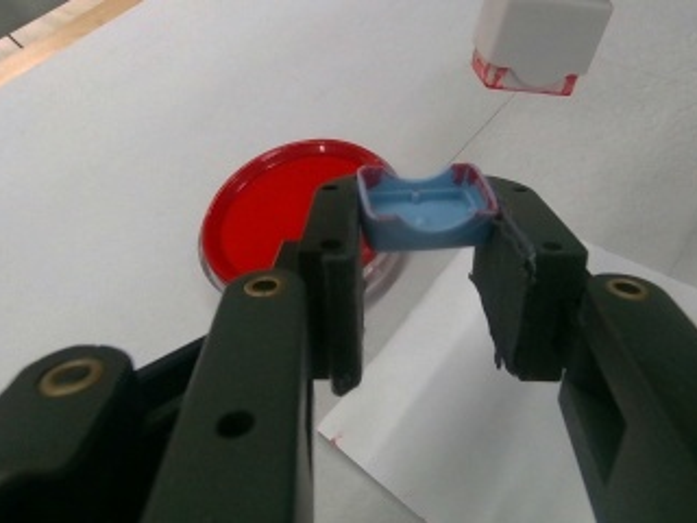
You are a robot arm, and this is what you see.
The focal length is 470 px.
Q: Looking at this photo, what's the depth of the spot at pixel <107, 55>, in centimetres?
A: 32.3 centimetres.
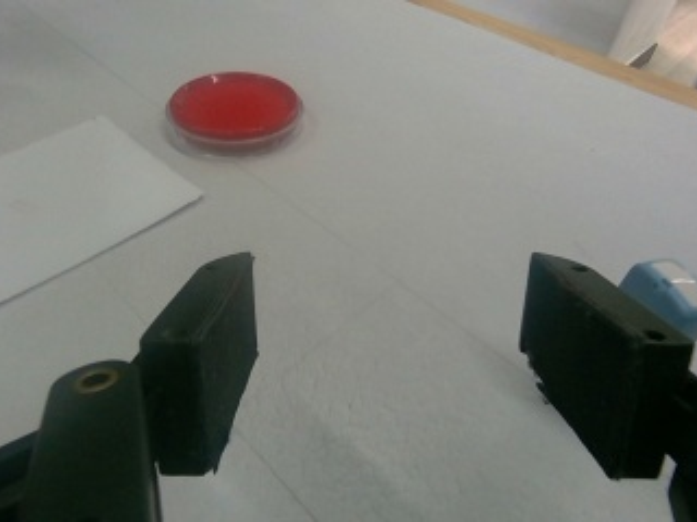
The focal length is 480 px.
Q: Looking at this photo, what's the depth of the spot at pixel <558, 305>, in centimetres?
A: 8.8 centimetres.
